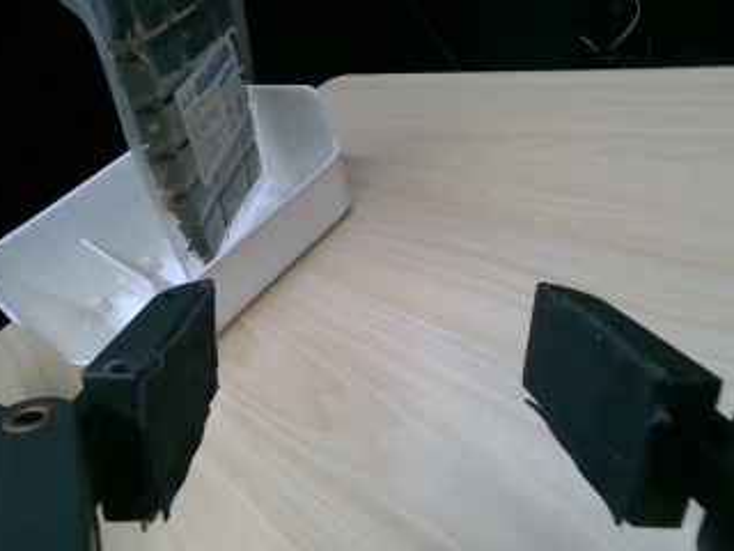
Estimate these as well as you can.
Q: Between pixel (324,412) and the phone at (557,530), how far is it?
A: Not visible
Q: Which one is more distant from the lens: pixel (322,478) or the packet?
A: The packet
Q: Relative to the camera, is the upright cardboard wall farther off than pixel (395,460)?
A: No upright cardboard wall in view
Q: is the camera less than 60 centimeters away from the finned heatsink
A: Not in view
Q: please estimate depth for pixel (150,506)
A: About 6.7 centimeters
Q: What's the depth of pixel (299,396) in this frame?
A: About 26.8 centimeters
